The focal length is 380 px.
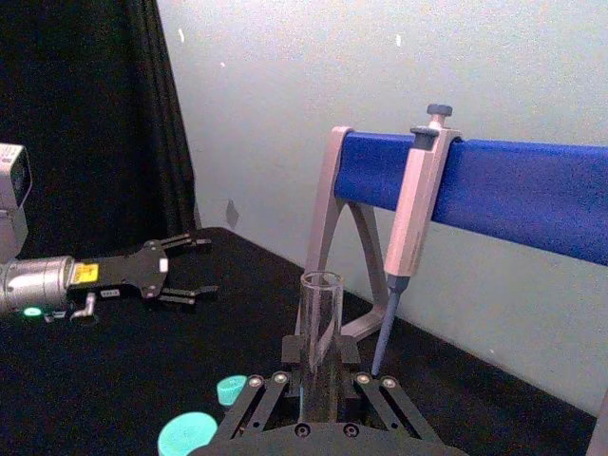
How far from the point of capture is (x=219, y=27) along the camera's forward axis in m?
0.715

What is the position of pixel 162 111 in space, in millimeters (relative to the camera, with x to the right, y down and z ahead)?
(-353, -298, 948)

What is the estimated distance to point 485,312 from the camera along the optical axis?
429 mm

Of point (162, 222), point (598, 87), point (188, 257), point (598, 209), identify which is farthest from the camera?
point (162, 222)

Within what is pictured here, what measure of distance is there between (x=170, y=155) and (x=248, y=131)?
340 mm

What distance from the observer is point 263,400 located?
0.404 feet

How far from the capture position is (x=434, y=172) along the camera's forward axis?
0.930 ft

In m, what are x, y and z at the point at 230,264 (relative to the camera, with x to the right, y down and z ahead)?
(-0.140, 0.071, 0.736)

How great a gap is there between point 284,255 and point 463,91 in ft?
1.524

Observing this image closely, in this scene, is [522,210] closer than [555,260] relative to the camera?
Yes

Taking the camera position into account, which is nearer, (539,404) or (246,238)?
(539,404)

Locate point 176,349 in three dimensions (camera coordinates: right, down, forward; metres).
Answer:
(-0.165, 0.159, 0.489)

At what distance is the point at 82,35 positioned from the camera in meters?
0.832

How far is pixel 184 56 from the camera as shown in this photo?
33.88 inches

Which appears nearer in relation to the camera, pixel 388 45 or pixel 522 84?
pixel 522 84

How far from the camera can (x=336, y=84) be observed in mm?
522

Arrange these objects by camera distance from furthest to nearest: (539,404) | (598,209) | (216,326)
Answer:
(216,326) > (539,404) > (598,209)

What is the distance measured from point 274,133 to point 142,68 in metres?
0.469

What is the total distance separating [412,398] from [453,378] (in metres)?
0.059

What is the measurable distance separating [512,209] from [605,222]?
2.07 inches

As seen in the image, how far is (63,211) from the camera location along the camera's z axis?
34.57 inches

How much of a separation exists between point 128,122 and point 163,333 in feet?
2.078

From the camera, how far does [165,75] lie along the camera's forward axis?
0.930 metres
